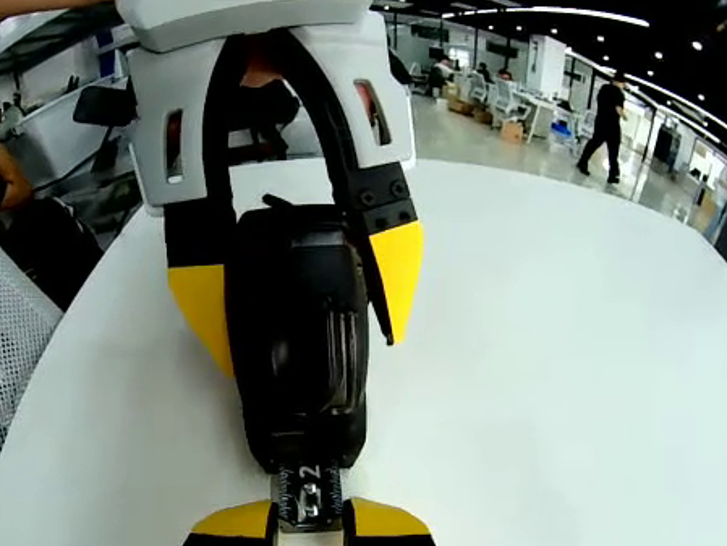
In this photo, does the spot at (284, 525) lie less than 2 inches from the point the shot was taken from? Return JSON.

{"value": false}

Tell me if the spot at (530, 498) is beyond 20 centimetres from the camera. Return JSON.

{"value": false}

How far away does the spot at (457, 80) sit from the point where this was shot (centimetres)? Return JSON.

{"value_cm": 406.4}

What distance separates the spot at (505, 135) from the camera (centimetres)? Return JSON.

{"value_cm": 353.4}

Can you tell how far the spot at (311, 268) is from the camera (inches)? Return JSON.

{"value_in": 3.6}

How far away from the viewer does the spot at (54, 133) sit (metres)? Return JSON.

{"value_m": 0.690}

